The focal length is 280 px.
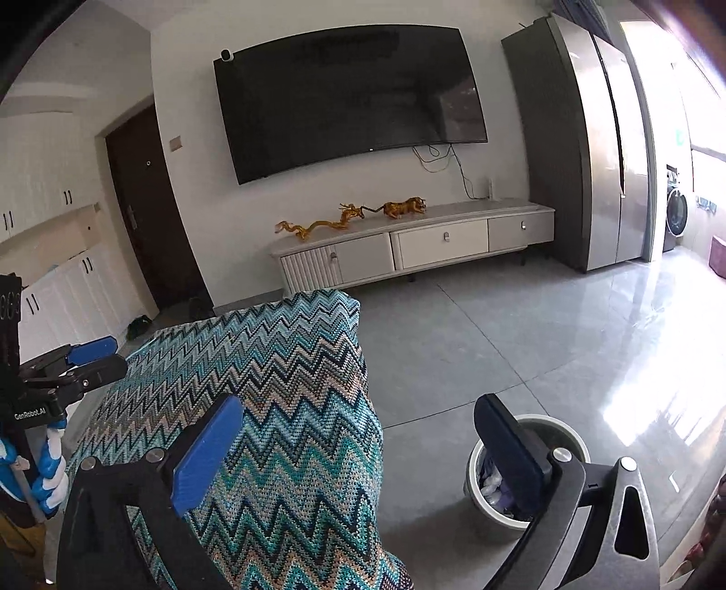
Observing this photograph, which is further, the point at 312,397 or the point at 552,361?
the point at 552,361

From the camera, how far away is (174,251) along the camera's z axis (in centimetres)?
213.9

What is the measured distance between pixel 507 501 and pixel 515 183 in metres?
2.03

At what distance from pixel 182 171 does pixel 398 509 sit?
6.676ft

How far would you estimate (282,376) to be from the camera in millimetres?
427

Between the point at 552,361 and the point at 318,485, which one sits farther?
the point at 552,361

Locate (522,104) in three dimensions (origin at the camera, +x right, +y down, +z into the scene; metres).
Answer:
(1.187, -1.522, 1.303)

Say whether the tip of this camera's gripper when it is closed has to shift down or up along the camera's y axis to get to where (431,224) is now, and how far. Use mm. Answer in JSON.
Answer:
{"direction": "up", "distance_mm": 544}

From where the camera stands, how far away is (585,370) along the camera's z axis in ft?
2.65

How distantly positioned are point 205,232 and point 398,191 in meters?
1.26

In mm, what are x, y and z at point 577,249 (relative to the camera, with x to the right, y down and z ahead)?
(1441, -435, 1374)

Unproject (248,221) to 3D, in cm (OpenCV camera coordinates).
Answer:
(-67.6, -58.5, 156.2)

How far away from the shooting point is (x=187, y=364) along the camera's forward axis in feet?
1.67

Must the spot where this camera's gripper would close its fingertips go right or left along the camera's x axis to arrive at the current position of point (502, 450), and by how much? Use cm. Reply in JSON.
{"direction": "right", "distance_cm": 5.1}

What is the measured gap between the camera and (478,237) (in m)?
1.52

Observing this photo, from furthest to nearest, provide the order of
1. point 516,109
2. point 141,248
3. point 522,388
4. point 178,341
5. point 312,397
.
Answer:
point 141,248 → point 516,109 → point 522,388 → point 178,341 → point 312,397

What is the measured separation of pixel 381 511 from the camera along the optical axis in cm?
60.1

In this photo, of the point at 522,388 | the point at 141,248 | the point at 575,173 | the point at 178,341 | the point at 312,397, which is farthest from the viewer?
the point at 141,248

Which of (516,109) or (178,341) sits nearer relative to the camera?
(178,341)

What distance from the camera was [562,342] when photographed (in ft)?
3.19

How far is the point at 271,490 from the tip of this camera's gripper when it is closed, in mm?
224

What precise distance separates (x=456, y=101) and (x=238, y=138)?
1345 millimetres

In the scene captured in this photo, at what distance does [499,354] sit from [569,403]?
0.37 meters

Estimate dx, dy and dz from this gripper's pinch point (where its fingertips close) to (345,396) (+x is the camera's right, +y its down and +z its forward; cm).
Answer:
(-1.8, 7.1, 23.5)

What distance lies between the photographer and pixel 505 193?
168.9 cm

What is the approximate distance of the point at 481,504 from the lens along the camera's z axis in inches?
13.80

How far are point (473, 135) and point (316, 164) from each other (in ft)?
3.35
